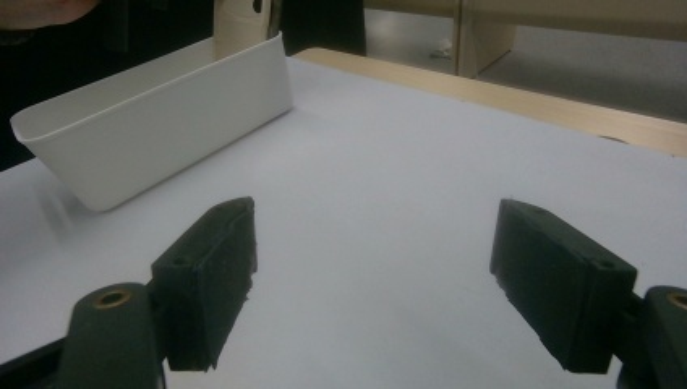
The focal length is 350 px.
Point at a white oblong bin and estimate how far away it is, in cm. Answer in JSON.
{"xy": [125, 130], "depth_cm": 32.9}
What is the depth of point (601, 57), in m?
1.823
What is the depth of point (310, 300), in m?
0.243
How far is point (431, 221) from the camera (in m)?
0.278
